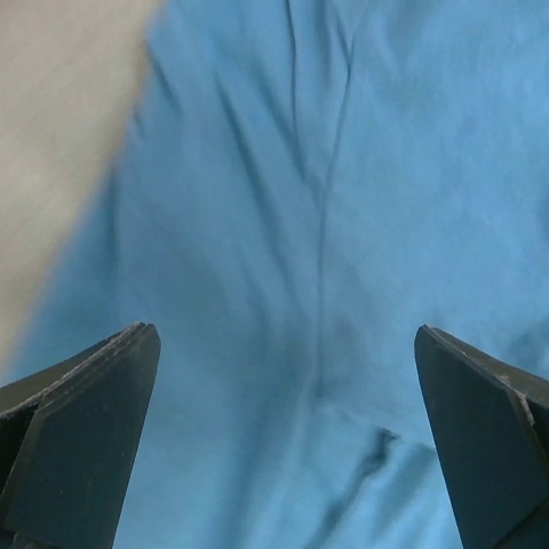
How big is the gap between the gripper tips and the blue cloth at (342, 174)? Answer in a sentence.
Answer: The straight-line distance between the gripper tips and the blue cloth at (342, 174) is 0.079 m.
